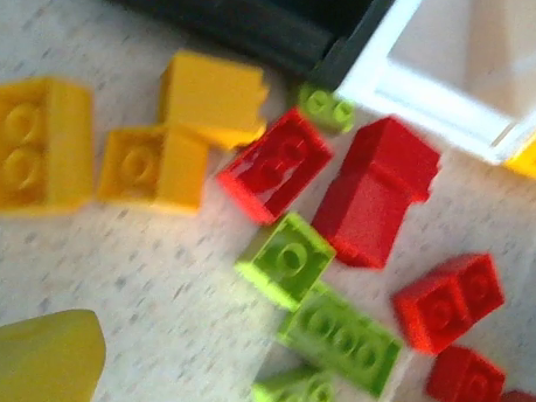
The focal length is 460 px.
How far away does the yellow brick at (36, 119) sit from the point where this was shot?
16.0 cm
Report the longest visible dimension of the lime-green brick at (327, 111).
3.4 cm
Is the lime-green brick at (327, 111)'s width under 3 cm? (Y/N)
Y
Does the green brick at (289, 254) measure less than 7 cm from side to side? (Y/N)
Y
